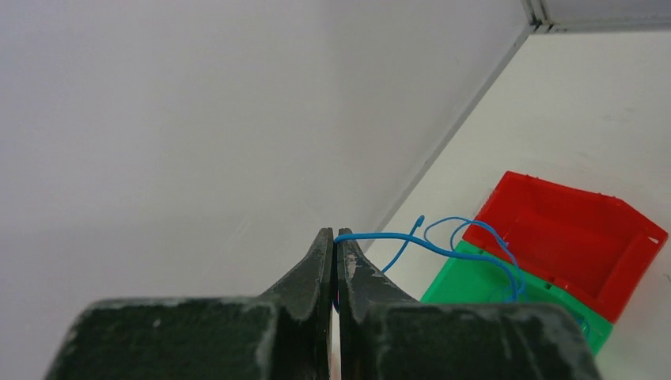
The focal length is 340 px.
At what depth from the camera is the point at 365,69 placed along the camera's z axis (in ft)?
1.905

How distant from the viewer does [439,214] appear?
0.618 meters

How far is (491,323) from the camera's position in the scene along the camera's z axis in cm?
3.2

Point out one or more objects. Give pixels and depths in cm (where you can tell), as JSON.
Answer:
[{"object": "thin blue cable", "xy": [431, 247]}, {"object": "green bin", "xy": [475, 289], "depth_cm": 49.1}]

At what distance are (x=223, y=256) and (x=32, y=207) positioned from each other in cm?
25.2

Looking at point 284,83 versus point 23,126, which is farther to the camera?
point 284,83

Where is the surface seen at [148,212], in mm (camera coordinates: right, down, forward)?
(-273, 30, 482)

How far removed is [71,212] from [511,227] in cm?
60.9

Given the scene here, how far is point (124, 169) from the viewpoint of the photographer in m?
0.451

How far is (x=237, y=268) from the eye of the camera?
582 mm

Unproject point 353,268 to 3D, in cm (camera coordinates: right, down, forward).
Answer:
(0.3, 2.2, 9.6)

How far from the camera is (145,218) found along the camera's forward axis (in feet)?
1.585

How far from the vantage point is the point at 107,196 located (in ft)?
1.479

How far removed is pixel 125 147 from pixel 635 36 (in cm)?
79.9

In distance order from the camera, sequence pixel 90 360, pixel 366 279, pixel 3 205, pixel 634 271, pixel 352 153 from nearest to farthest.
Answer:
pixel 90 360
pixel 366 279
pixel 634 271
pixel 3 205
pixel 352 153

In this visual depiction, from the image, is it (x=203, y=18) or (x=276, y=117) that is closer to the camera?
(x=203, y=18)

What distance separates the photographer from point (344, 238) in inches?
5.00

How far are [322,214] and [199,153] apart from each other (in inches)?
9.51
